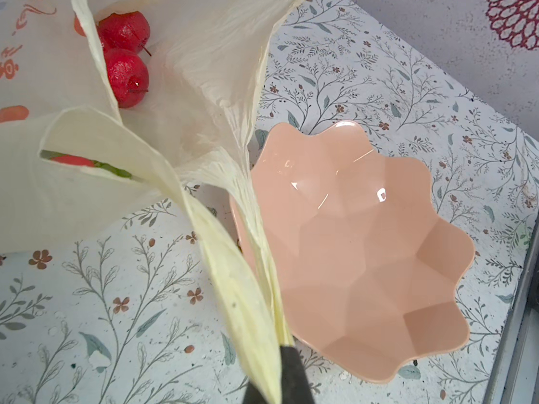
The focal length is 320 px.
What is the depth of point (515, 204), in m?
0.493
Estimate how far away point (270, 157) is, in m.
0.347
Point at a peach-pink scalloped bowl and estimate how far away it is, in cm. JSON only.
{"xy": [373, 260], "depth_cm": 35.9}
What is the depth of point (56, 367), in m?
0.244
